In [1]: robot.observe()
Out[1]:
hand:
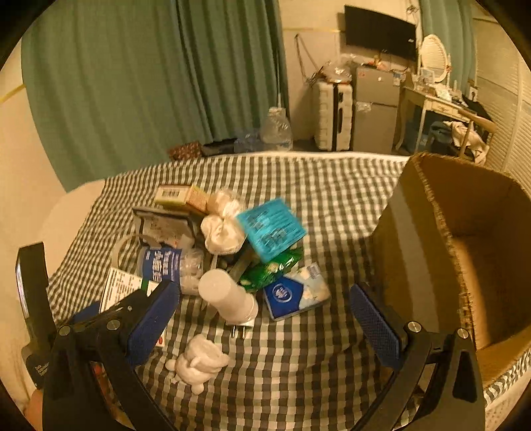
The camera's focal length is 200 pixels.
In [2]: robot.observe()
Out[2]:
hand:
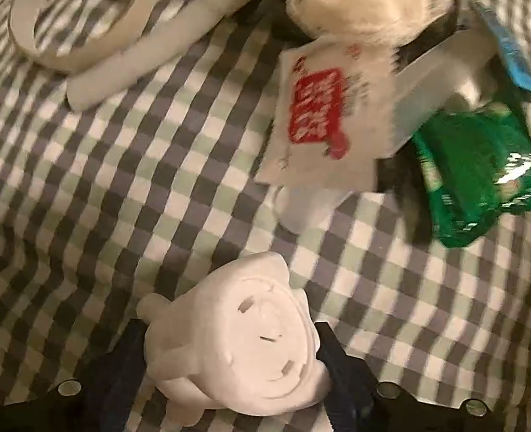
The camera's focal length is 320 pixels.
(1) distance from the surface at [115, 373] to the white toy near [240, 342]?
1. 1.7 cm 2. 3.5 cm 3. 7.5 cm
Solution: 2. 3.5 cm
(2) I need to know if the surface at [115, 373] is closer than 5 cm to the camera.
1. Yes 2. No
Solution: 2. No
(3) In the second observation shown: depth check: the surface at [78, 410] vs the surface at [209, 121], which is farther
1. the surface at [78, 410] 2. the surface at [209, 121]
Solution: 2. the surface at [209, 121]
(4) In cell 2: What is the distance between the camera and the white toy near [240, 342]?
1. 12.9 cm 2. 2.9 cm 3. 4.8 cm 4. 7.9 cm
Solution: 4. 7.9 cm
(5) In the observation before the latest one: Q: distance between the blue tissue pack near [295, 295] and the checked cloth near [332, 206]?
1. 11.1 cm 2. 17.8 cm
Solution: 2. 17.8 cm
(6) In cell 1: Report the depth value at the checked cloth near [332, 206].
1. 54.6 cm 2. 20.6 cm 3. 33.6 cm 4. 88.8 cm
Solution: 3. 33.6 cm
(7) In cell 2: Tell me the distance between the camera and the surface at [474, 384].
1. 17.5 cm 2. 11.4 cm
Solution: 2. 11.4 cm
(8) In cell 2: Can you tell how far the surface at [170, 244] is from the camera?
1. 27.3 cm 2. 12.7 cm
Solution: 2. 12.7 cm
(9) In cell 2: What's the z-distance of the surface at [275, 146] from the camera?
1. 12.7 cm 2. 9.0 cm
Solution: 1. 12.7 cm
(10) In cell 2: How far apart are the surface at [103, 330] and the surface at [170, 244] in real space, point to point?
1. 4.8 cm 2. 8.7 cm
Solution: 1. 4.8 cm
